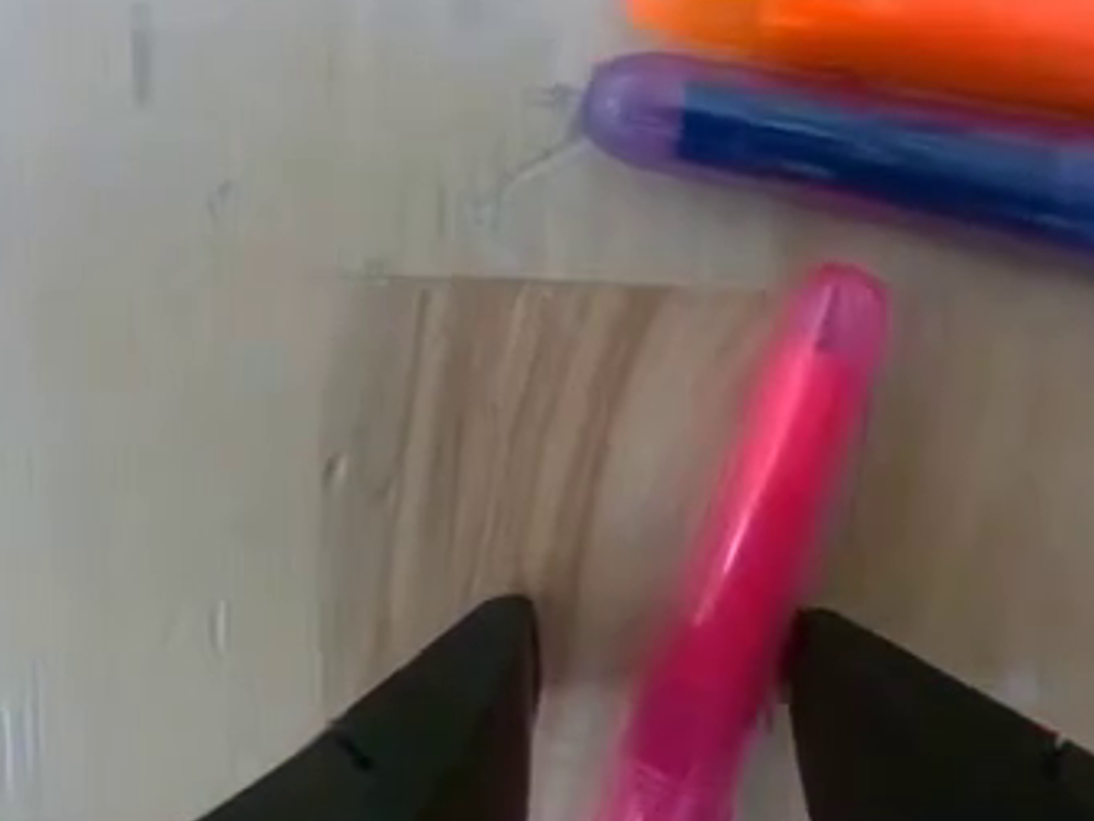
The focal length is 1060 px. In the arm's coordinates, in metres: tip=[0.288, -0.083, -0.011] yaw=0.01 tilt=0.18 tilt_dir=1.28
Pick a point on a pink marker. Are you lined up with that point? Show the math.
Pink marker: pixel (745, 575)
Going straight down, the gripper lands at: (661, 651)
Error right in the picture ≈ 0.004 m
Error up in the picture ≈ 0.014 m
Picture right, in the arm's axes = (cos(yaw), sin(yaw)) = (cos(0.01), sin(0.01)) = (1.000, 0.010)
Picture up, in the arm's axes = (-sin(yaw), cos(yaw)) = (-0.010, 1.000)
Move = error right × picture right + error up × picture up = 0.004 × (1.000, 0.010) + 0.014 × (-0.010, 1.000) = (0.004, 0.014) m
Target = tip + move = (0.288, -0.083) + (0.004, 0.014) = (0.292, -0.069) m
Distance to move = √(0.004² + 0.014²) = 0.015 m
Lined up (within 0.02 m)? 0.015 < 0.02, so yes
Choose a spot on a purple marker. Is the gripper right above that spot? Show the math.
Purple marker: pixel (1076, 183)
Going straight down, the gripper lands at: (661, 651)
Error right in the picture ≈ 0.027 m
Error up in the picture ≈ 0.045 m
Picture right, in the arm's axes = (cos(yaw), sin(yaw)) = (cos(0.01), sin(0.01)) = (1.000, 0.010)
Picture up, in the arm's axes = (-sin(yaw), cos(yaw)) = (-0.010, 1.000)
Move = error right × picture right + error up × picture up = 0.027 × (1.000, 0.010) + 0.045 × (-0.010, 1.000) = (0.027, 0.045) m
Target = tip + move = (0.288, -0.083) + (0.027, 0.045) = (0.315, -0.038) m
Distance to move = √(0.027² + 0.045²) = 0.052 m
Lined up (within 0.02 m)? 0.052 ≥ 0.02, so no
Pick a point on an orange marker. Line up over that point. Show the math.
Orange marker: pixel (1076, 37)
Going straight down, the gripper lands at: (661, 651)
Error right in the picture ≈ 0.027 m
Error up in the picture ≈ 0.056 m
Picture right, in the arm's axes = (cos(yaw), sin(yaw)) = (cos(0.01), sin(0.01)) = (1.000, 0.010)
Picture up, in the arm's axes = (-sin(yaw), cos(yaw)) = (-0.010, 1.000)
Move = error right × picture right + error up × picture up = 0.027 × (1.000, 0.010) + 0.056 × (-0.010, 1.000) = (0.026, 0.056) m
Target = tip + move = (0.288, -0.083) + (0.026, 0.056) = (0.314, -0.027) m
Distance to move = √(0.026² + 0.056²) = 0.062 m
Lined up to begin with (within 0.02 m)? 0.062 ≥ 0.02, so no
